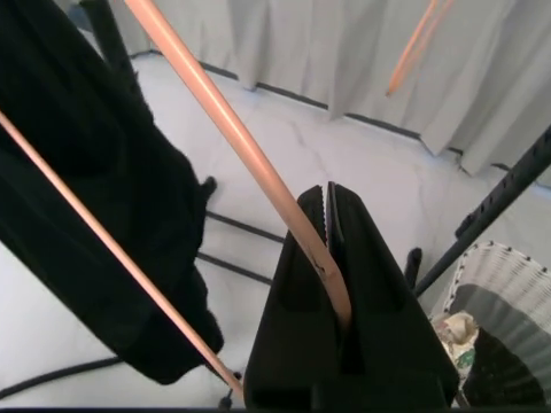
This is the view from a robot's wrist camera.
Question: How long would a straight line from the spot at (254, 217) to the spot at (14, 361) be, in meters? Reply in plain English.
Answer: Approximately 0.76 m.

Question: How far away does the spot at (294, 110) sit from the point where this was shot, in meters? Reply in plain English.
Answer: Looks like 1.50 m.

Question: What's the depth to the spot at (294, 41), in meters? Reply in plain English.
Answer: It's 1.37 m away.

